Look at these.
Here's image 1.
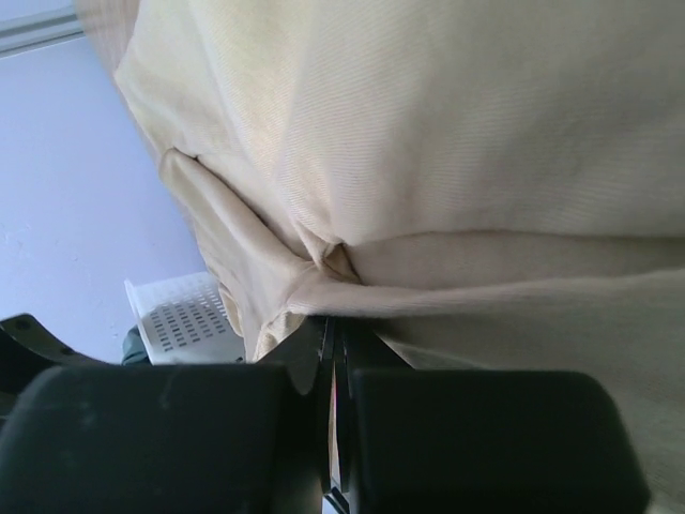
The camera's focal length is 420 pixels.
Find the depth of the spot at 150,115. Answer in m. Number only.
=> 0.258
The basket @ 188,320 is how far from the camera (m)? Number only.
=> 0.469
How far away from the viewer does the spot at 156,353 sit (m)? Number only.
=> 0.412
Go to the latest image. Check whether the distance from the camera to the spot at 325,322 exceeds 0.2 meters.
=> Nope
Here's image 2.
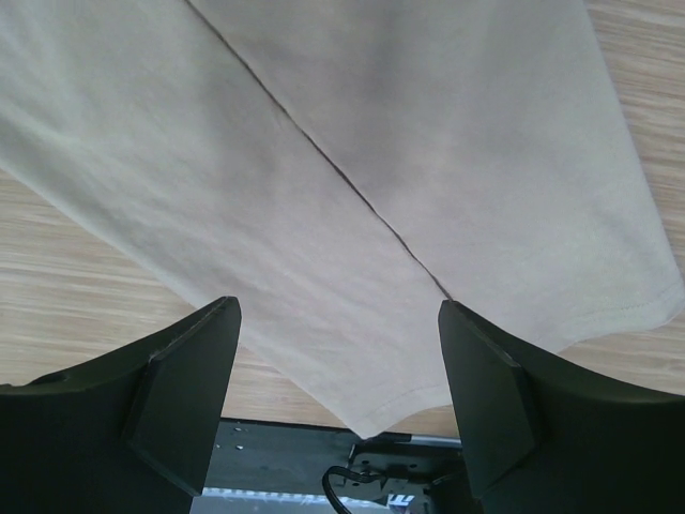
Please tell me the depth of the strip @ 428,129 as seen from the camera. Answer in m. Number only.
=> 0.181
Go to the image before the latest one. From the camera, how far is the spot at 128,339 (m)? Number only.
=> 0.440
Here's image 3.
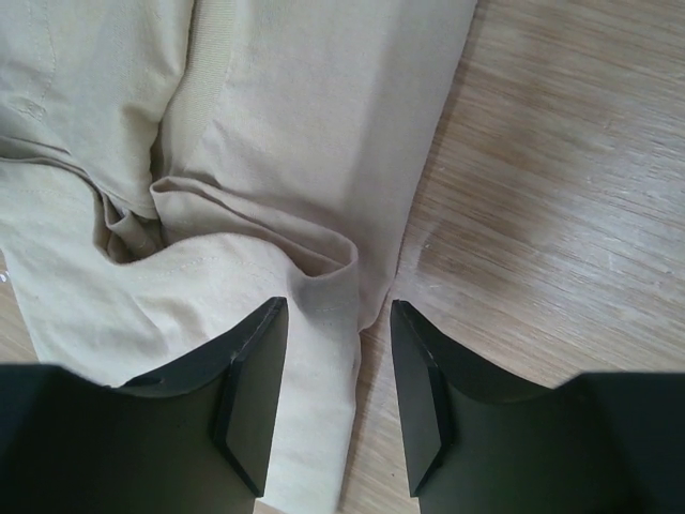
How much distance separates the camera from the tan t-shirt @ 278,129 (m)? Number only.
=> 0.152
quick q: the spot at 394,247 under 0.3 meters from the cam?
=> Yep
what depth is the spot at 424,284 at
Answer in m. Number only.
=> 0.163
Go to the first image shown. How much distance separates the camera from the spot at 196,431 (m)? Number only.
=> 0.032
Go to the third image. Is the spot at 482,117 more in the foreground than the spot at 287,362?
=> Yep
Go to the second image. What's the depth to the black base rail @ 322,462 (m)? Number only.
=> 0.353
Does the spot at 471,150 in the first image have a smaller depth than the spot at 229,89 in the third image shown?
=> Yep
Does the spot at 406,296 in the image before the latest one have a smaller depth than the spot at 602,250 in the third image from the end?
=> Nope
